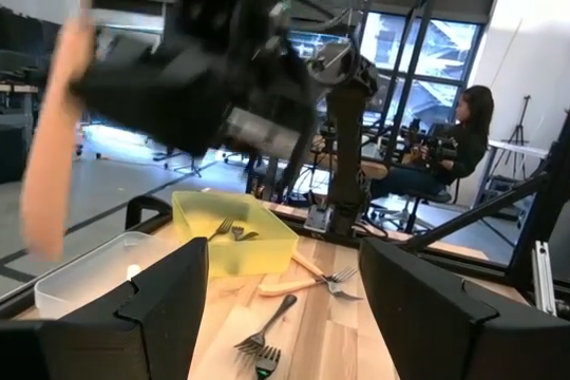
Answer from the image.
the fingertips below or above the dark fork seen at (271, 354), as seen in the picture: above
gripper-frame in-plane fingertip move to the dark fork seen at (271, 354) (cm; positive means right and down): [1.2, 26.4]
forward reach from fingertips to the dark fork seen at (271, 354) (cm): 22.1
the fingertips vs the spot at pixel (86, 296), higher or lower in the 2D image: higher
